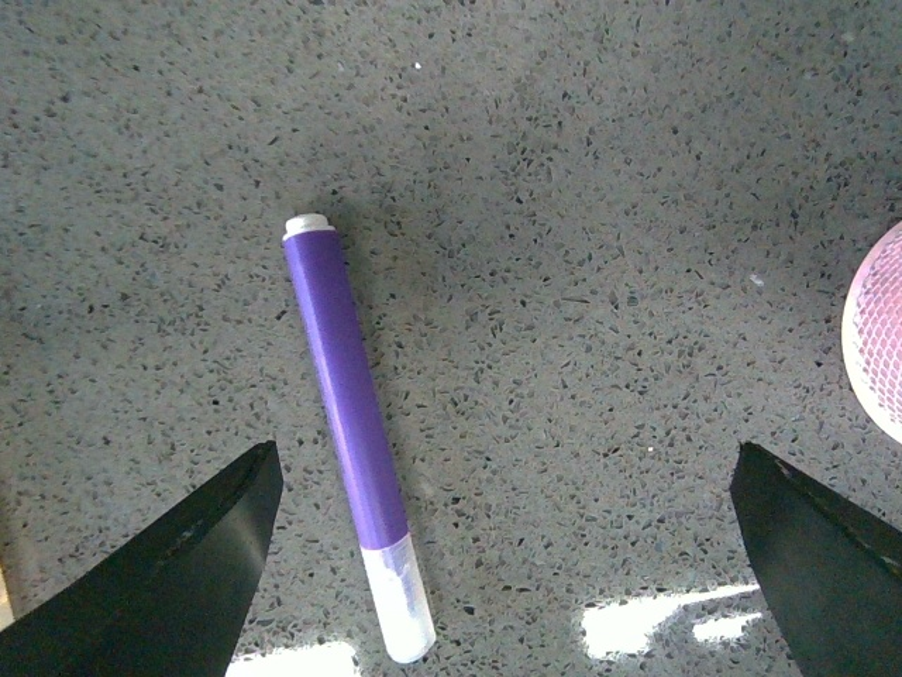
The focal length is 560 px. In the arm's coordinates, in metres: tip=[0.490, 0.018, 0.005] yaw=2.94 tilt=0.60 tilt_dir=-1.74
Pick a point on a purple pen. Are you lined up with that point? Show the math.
Purple pen: at (312, 243)
Where the gripper would land, going straight down: (481, 433)
Offset right in the picture ≈ -0.049 m
Offset up in the picture ≈ 0.054 m
Picture right, in the arm's axes = (cos(yaw), sin(yaw)) = (cos(2.94), sin(2.94)) = (-0.980, 0.200)
Picture up, in the arm's axes = (-sin(yaw), cos(yaw)) = (-0.200, -0.980)
Move = offset right · picture right + offset up · picture up = -0.049 · (-0.980, 0.200) + 0.054 · (-0.200, -0.980) = (0.037, -0.063) m
Target = tip + move = (0.490, 0.018) + (0.037, -0.063) = (0.527, -0.045) m
Distance to move = √(0.037² + (-0.063)²) = 0.073 m
Lined up (within 0.02 m)? 0.073 ≥ 0.02, so no
